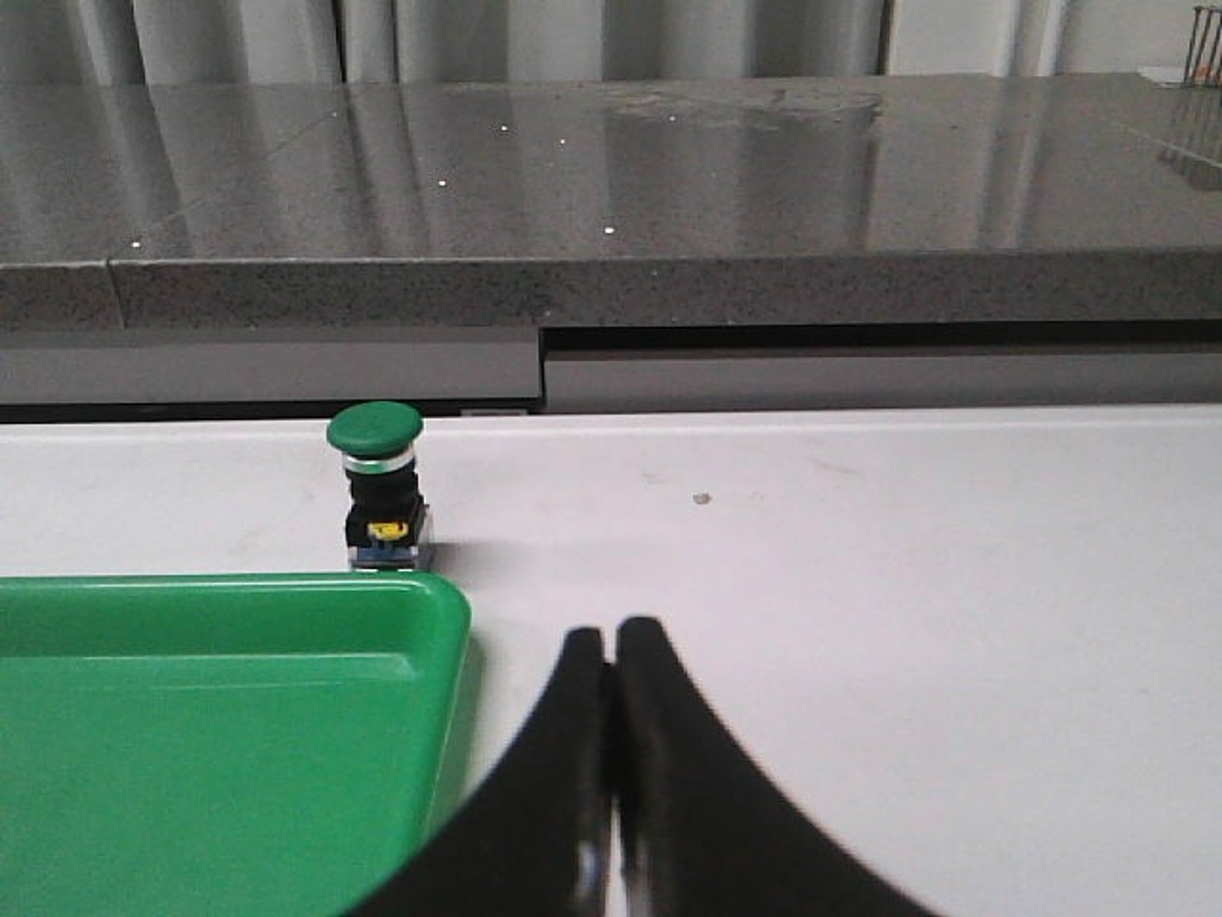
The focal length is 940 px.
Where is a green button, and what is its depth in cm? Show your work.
Location: (375, 428)
Edge pixels: (327, 429), (421, 429)
Apparent size = 421 - 327 = 94 px
Actual size ≈ 3.7 cm
Depth = focal length × actual size / apparent size = 940 × 3.7 / 94 = 37.0 cm
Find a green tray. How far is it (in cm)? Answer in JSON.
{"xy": [222, 744], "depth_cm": 33.7}
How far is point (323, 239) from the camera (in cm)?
53.6
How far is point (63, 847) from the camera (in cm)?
29.9
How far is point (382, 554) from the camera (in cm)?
39.9
